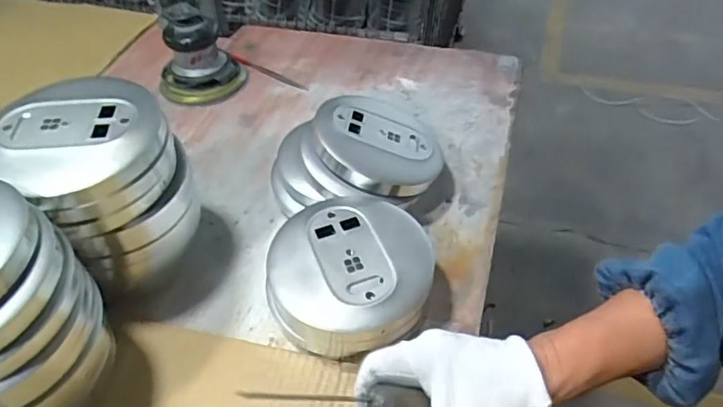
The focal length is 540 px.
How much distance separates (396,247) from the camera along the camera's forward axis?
0.45 metres

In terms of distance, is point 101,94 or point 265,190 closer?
point 101,94

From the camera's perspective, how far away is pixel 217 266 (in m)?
0.53

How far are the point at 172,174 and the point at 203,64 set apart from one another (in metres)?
0.28

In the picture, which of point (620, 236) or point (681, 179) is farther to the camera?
point (681, 179)

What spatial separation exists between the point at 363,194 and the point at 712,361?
0.29 m

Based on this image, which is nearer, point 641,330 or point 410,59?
point 641,330

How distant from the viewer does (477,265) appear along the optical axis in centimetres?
50.8

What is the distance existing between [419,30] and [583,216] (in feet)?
2.25

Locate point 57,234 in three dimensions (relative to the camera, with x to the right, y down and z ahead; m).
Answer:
(-0.209, 0.022, 0.375)

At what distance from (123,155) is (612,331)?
0.35 m

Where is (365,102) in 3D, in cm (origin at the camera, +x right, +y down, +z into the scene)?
(0.4, -10.6, 57.1)

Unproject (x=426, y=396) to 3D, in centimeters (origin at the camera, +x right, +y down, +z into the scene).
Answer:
(3.8, 11.3, 31.9)

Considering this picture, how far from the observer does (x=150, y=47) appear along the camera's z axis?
0.81m

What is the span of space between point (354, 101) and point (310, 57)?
231 mm

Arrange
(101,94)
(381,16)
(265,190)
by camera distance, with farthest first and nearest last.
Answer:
(381,16) → (265,190) → (101,94)

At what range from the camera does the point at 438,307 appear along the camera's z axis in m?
0.48

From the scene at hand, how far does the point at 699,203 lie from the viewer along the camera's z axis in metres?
1.51

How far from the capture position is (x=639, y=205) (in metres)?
1.53

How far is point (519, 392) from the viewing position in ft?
1.02

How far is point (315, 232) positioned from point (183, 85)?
0.36 meters

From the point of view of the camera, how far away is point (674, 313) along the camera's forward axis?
31.8 centimetres

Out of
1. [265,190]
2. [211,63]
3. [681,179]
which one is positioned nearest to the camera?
[265,190]
